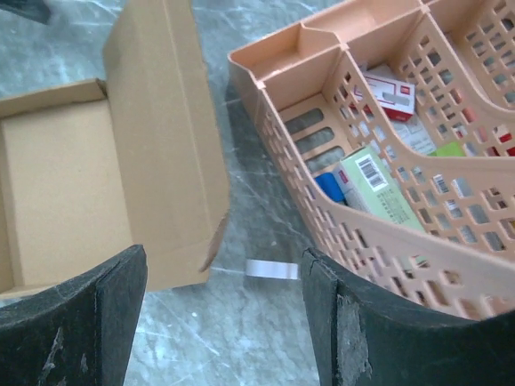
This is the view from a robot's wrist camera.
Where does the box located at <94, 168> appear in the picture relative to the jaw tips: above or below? The box located at <94, 168> appears above the jaw tips in the picture.
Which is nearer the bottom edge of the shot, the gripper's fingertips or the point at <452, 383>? The point at <452, 383> is nearer the bottom of the shot than the gripper's fingertips.
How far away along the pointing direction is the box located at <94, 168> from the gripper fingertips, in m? 0.19 m in the pointing direction.
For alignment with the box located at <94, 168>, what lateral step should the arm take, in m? 0.15 m left to line up with the box located at <94, 168>.
